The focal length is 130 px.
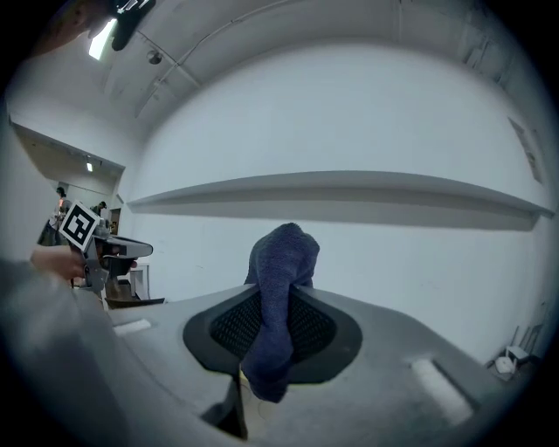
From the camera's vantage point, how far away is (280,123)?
51.3 centimetres

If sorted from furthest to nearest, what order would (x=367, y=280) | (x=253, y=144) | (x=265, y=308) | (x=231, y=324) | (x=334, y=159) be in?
(x=253, y=144) > (x=367, y=280) > (x=334, y=159) > (x=265, y=308) > (x=231, y=324)

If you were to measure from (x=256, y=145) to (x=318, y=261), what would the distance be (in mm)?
574

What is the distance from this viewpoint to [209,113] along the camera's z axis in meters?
0.774

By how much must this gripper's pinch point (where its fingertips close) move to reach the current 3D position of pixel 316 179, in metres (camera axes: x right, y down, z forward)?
(0.156, -0.211, 0.372)

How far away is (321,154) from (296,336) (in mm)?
494

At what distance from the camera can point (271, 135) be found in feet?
1.703

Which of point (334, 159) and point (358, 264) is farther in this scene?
point (358, 264)

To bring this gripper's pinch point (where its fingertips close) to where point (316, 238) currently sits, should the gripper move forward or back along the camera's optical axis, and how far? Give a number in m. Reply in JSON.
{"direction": "forward", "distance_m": 0.436}

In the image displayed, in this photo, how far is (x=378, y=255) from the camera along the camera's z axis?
44.2cm

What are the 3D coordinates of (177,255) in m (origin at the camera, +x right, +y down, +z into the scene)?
(-0.783, 0.272, 0.876)

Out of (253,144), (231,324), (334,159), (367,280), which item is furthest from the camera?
(253,144)

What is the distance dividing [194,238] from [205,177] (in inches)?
17.42

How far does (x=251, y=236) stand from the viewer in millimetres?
657

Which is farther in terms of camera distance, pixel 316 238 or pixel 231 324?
pixel 316 238

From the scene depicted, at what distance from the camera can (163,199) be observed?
40.38 inches

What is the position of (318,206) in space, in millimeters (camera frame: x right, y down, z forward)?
(176, -62, 554)

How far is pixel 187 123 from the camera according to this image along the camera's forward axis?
0.889 metres

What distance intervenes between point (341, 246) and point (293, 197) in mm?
301

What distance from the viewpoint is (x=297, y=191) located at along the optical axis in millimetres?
593

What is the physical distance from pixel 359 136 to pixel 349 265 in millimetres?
495

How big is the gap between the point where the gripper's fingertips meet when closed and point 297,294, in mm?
29

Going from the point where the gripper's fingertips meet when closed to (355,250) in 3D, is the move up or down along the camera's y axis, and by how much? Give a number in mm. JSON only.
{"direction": "down", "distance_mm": 65}

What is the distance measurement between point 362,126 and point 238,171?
0.538m

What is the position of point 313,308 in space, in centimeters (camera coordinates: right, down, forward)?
(2.2, 5.3, 7.0)

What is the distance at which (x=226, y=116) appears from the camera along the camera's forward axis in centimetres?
67.3
